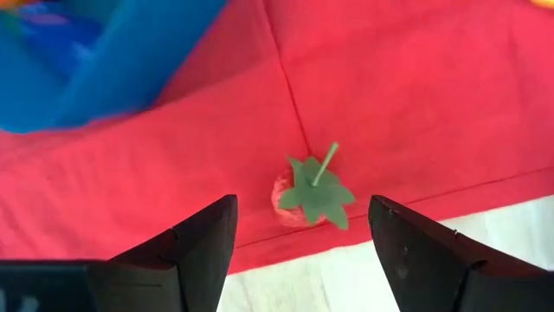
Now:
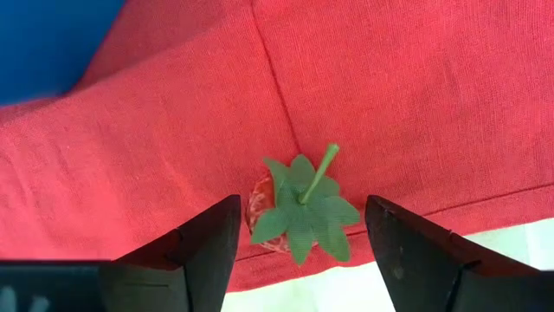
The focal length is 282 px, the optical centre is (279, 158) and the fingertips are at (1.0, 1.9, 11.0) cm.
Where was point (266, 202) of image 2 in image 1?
[287, 184]
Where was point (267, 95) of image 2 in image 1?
[288, 113]
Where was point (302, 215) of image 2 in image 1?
[313, 195]
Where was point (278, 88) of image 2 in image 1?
[295, 108]
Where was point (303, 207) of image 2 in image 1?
[313, 188]
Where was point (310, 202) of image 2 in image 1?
[318, 185]
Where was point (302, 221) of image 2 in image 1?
[313, 199]
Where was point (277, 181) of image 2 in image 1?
[295, 170]
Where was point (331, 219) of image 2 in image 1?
[335, 198]
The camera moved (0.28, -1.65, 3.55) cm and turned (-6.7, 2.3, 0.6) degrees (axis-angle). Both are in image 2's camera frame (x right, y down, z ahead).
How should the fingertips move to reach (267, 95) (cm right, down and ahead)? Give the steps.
In image 1: (288, 113)
Lens distortion: small
Without the rotation = (288, 113) rotated by (6.7, -2.3, -0.6) degrees = (276, 78)
Disparity in y = 78 - 95 = -17 px
Pixels from centre = 78 - 158 = -80 px
Depth = (focal length × move down - pixels from centre × move ahead) / disparity = (282 × (-1.65) - (-80) × 3.55) / (-17) = (-465.3 - (-284)) / (-17) = -181.3 / (-17) = 10.7 cm
Right of the camera = (x - centre x) × depth / focal length = (267 - 279) × 10.7 / 282 = -0.5 cm
Down from the camera = (y - centre y) × depth / focal length = (95 - 158) × 10.7 / 282 = -2.4 cm
From the fingertips = (right, down, depth) - fingertips = (-0.5, -2.4, 10.7) - (1.0, 1.9, 11.0) = (-1.5, -4.3, -0.3) cm
Between the fingers? no
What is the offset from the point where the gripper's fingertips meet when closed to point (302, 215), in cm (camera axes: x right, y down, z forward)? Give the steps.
In image 1: (313, 195)
Lens distortion: small
Without the rotation = (313, 195) rotated by (6.7, -2.3, -0.6) degrees = (302, 161)
Disparity in y = 161 - 215 = -54 px
Pixels from centre = 161 - 158 = 3 px
Depth = (focal length × move down - pixels from centre × move ahead) / disparity = (282 × (-1.65) - 3 × 3.55) / (-54) = (-465.3 - 10.65) / (-54) = -475.95 / (-54) = 8.8 cm
Right of the camera = (x - centre x) × depth / focal length = (302 - 279) × 8.8 / 282 = 0.7 cm
Down from the camera = (y - centre y) × depth / focal length = (215 - 158) × 8.8 / 282 = 1.8 cm
From the fingertips = (right, down, depth) - fingertips = (0.7, 1.8, 8.8) - (1.0, 1.9, 11.0) = (-0.3, -0.1, -2.2) cm
Between the fingers? yes
